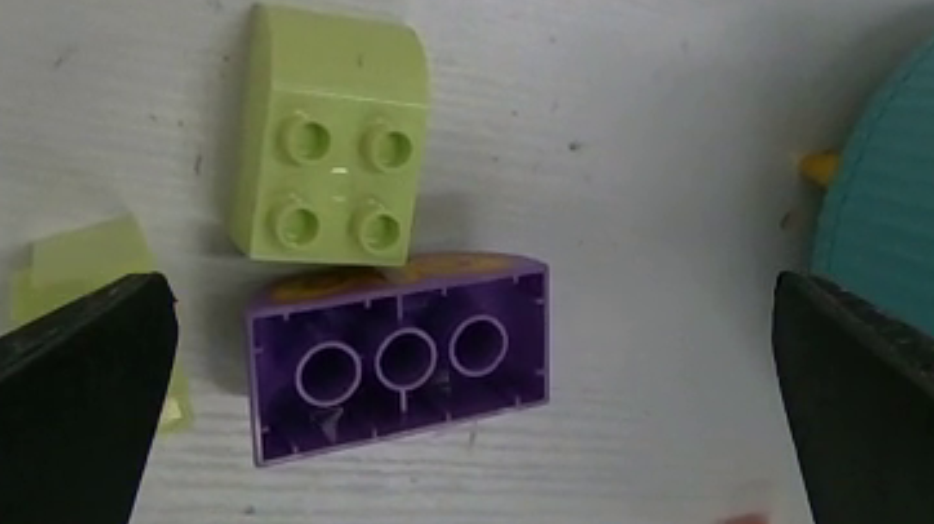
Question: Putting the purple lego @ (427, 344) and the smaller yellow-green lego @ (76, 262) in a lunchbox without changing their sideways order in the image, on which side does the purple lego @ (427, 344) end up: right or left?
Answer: Right.

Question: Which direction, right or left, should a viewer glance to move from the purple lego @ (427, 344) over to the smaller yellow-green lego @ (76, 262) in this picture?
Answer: Left.

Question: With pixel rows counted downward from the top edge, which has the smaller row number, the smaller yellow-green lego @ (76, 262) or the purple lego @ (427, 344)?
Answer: The smaller yellow-green lego.

